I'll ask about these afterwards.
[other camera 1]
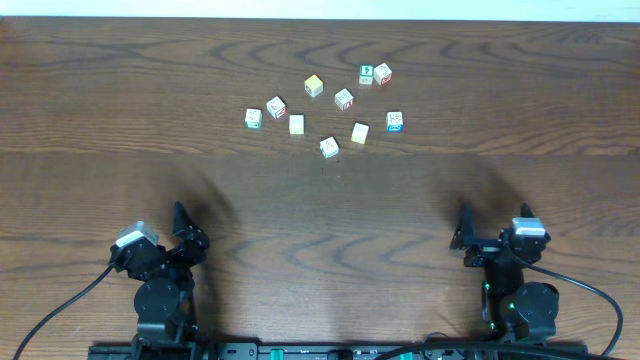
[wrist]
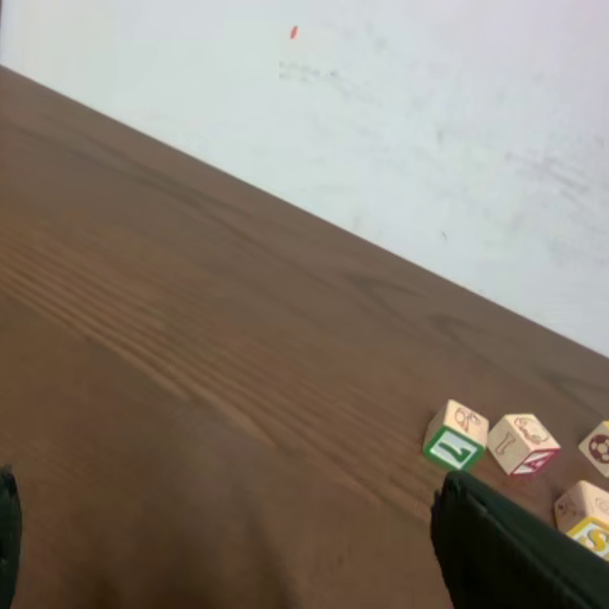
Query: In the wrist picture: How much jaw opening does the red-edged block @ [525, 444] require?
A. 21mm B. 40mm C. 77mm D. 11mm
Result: B
